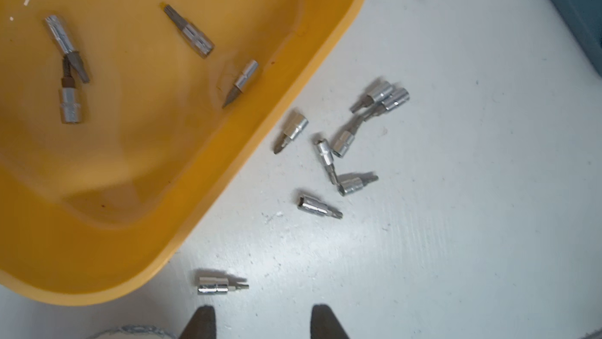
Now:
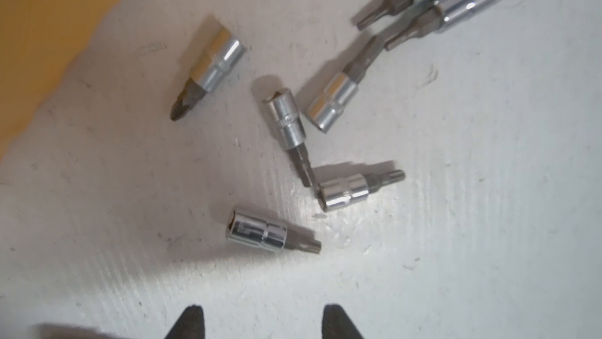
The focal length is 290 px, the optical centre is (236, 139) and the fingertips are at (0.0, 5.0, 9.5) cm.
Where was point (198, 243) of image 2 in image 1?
[281, 217]
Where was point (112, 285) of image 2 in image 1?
[236, 244]
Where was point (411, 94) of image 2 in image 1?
[376, 140]
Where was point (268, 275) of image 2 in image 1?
[315, 234]
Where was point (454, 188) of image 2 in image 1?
[401, 185]
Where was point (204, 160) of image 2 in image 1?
[286, 174]
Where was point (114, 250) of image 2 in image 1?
[239, 223]
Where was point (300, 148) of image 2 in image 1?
[330, 165]
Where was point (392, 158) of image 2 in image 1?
[371, 170]
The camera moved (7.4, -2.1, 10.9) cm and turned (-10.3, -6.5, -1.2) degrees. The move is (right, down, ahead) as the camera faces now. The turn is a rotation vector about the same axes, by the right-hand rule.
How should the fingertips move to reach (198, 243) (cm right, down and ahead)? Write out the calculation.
In image 1: (281, 217)
Lens distortion: small
Without the rotation = (281, 217) rotated by (10.3, 6.5, 1.2) degrees = (312, 165)
Parallax in x = 312 - 198 = 114 px
Pixels from centre = 312 - 236 = 76 px
Depth = (focal length * move right - pixels from centre * move ahead) / parallax = (290 * 7.4 - 76 * 10.9) / 114 = (2146 - 828.4) / 114 = 1317.6 / 114 = 11.6 cm
Right of the camera: about -1.5 cm
Down from the camera: about 3.9 cm
Offset = (right, down, depth) - fingertips = (-1.5, 3.9, 11.6) - (0.0, 5.0, 9.5) = (-1.5, -1.1, 2.1) cm
If I closed now, would that point be between the fingertips? no
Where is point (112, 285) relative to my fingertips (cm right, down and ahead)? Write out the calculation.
In image 1: (236, 244)
Lens distortion: small
Without the rotation = (236, 244) rotated by (10.3, 6.5, 1.2) degrees = (267, 189)
Parallax in x = 267 - 112 = 155 px
Pixels from centre = 267 - 236 = 31 px
Depth = (focal length * move right - pixels from centre * move ahead) / parallax = (290 * 7.4 - 31 * 10.9) / 155 = (2146 - 337.9) / 155 = 1808.1 / 155 = 11.7 cm
Right of the camera: about -5.0 cm
Down from the camera: about 5.6 cm
Offset = (right, down, depth) - fingertips = (-5.0, 5.6, 11.7) - (0.0, 5.0, 9.5) = (-5.0, 0.6, 2.2) cm
If I closed now, would that point be between the fingertips? no
